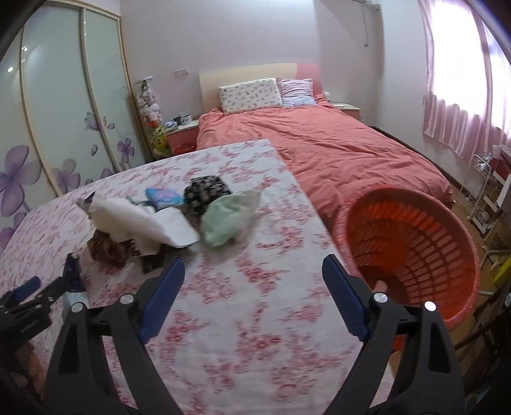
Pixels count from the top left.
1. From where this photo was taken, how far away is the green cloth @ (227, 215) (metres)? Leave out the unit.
0.236
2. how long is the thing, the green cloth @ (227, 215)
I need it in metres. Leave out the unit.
0.086
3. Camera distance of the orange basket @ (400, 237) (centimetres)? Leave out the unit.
33.8
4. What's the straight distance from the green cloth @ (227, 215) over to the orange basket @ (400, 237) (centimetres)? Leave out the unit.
36.7
